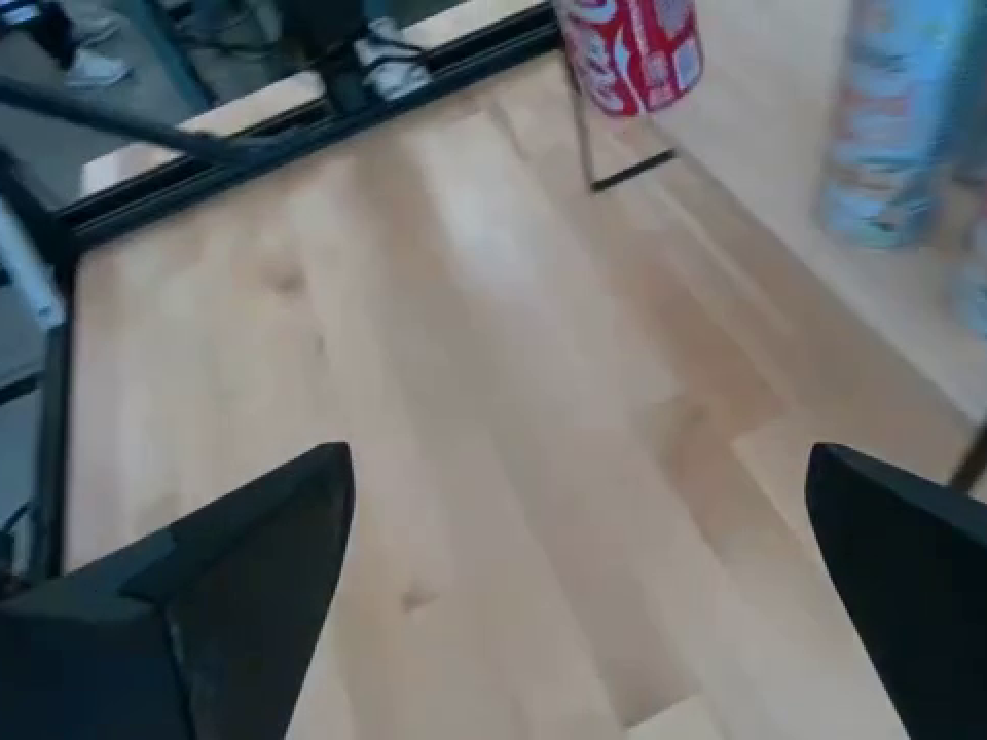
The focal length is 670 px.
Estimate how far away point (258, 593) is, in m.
0.074
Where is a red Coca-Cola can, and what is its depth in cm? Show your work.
Location: (632, 38)
Opposite edges: (570, 58), (702, 58)
Apparent size = 702 - 570 = 132 px
Real size ≈ 6.6 cm
Depth = focal length * real size / apparent size = 670 * 6.6 / 132 = 33.5 cm
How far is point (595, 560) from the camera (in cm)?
41.6
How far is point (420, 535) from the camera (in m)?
0.450
